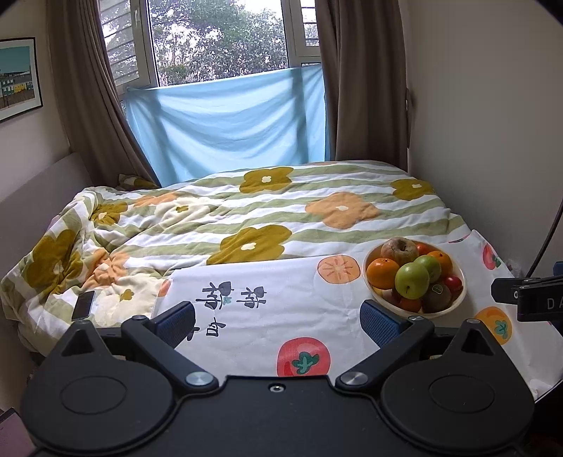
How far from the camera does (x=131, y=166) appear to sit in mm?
1564

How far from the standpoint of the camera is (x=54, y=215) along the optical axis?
40.22 inches

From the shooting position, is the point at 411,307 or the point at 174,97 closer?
the point at 411,307

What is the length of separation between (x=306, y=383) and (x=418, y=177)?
5.402 feet

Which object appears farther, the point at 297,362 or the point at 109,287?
the point at 109,287

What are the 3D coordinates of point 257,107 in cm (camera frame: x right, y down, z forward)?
(-12.7, -86.7, 150.3)

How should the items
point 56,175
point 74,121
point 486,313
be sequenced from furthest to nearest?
point 74,121 > point 56,175 > point 486,313

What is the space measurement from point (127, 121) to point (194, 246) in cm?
112.4

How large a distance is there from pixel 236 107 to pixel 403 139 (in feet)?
3.50

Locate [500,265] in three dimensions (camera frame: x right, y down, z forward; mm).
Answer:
(444, 43, 378)

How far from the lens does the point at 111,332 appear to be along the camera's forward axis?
0.09 m

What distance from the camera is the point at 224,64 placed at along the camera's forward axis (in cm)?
134.0

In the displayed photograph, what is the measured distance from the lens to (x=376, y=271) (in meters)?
0.39

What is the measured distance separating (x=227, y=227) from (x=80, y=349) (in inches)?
38.35

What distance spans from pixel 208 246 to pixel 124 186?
3.589 ft

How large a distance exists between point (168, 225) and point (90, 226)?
38.9 centimetres

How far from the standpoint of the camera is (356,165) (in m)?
1.35

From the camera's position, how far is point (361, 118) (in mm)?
1403

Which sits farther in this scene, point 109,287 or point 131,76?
point 131,76

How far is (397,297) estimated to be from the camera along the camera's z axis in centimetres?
38.6

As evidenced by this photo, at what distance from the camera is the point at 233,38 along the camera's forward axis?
1.25 m

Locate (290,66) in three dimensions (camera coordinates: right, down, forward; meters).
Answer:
(0.082, -1.108, 1.373)

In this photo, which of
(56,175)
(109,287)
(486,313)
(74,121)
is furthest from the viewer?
(74,121)
